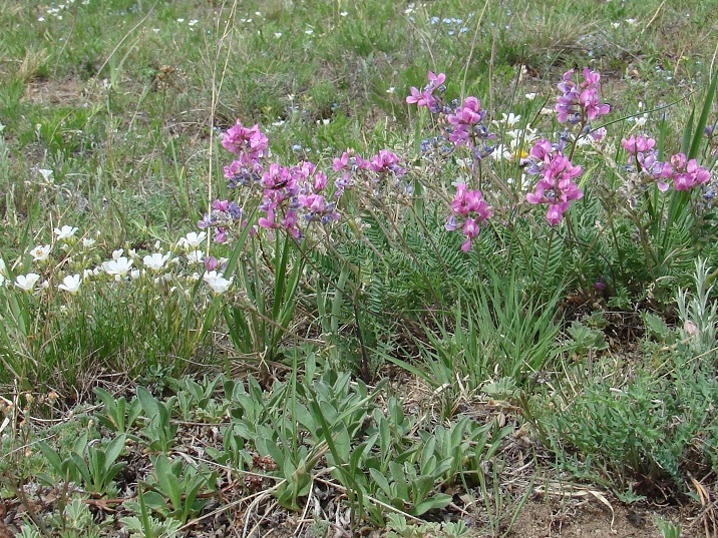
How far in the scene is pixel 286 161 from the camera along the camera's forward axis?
12.0 feet

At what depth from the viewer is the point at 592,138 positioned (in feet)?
7.49

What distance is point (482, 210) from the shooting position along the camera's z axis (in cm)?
208

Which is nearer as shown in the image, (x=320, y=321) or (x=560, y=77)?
(x=320, y=321)

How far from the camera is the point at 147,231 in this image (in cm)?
315

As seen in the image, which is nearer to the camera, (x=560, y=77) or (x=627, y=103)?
(x=627, y=103)

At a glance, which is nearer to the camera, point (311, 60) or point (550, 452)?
point (550, 452)

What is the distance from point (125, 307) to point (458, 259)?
972 millimetres

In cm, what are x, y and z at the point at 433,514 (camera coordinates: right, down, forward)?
(17, 57, 184)

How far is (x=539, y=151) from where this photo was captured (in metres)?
2.00

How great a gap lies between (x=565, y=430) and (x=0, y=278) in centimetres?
158

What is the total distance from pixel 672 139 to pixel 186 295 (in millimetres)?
1976

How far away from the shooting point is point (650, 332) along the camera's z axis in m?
2.26

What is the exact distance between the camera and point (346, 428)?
1927mm

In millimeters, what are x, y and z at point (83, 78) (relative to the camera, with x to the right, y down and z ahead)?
(-1878, -1307, 5464)

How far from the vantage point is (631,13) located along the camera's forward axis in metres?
5.45

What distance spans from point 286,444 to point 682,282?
121 centimetres

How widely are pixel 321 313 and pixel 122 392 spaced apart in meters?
0.60

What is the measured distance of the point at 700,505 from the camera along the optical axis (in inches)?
69.6

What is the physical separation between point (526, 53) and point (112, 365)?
360 cm

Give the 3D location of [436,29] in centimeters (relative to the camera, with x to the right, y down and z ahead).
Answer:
(53, -164, 528)

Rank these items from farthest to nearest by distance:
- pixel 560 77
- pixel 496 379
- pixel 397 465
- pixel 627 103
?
pixel 560 77 > pixel 627 103 > pixel 496 379 > pixel 397 465

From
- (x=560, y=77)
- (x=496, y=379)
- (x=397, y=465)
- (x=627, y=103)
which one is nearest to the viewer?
(x=397, y=465)
